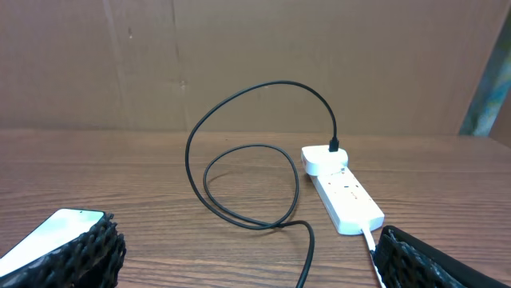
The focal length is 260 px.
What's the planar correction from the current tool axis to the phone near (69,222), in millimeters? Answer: 247 millimeters left; 169 millimeters down
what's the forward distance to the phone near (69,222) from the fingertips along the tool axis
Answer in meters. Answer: 0.20 meters
